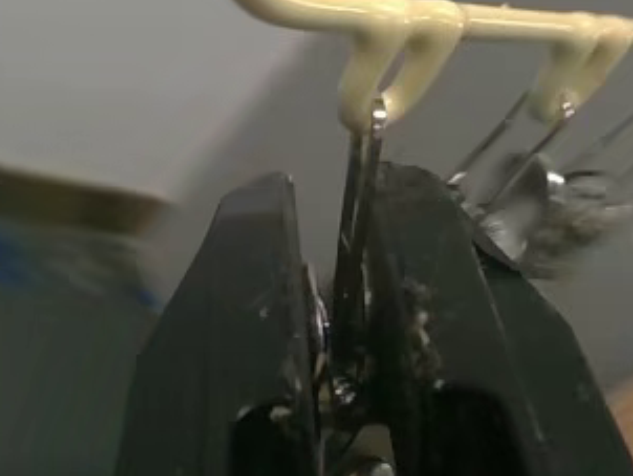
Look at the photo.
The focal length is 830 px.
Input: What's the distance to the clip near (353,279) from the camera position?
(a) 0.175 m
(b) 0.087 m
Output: b
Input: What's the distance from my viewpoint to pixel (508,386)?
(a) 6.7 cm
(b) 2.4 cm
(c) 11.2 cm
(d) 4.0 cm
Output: a
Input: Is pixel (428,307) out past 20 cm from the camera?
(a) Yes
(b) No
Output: b
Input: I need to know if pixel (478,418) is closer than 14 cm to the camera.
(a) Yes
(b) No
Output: a
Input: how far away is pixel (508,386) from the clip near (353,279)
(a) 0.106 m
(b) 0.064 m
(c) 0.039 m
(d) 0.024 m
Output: d
